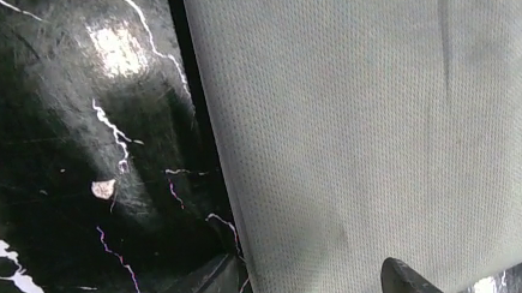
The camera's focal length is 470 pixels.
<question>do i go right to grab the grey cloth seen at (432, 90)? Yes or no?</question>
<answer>yes</answer>
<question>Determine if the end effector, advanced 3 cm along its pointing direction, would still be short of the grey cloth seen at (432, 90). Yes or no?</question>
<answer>yes</answer>
